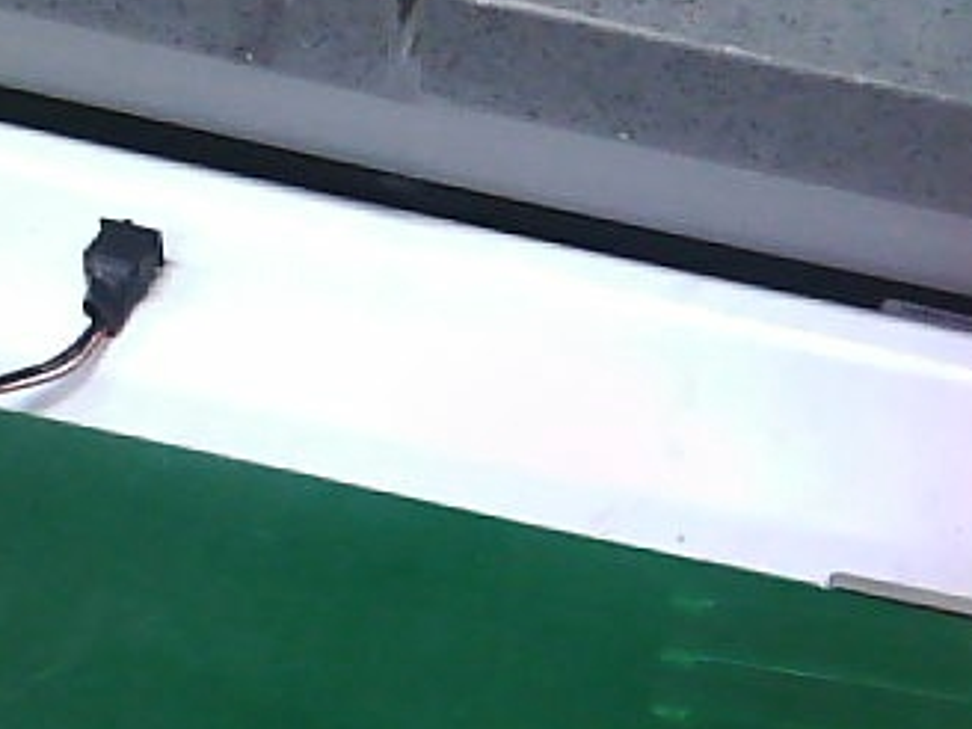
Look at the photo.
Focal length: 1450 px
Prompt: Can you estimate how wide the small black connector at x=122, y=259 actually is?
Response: approximately 2.3 cm

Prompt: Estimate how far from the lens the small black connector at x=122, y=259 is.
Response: approximately 48.0 cm

